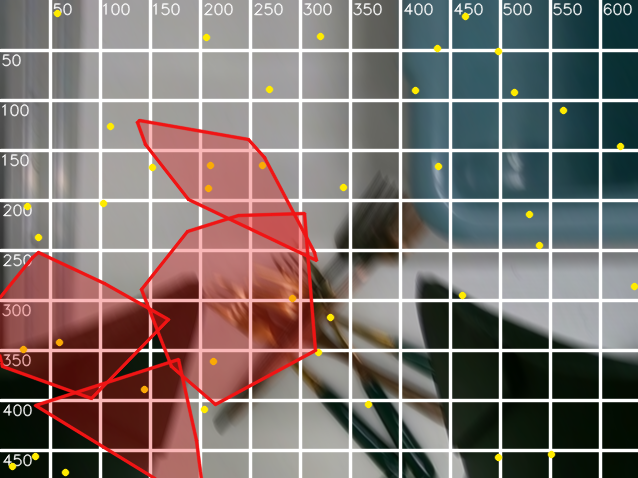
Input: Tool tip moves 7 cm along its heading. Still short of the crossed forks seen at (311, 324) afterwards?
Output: No
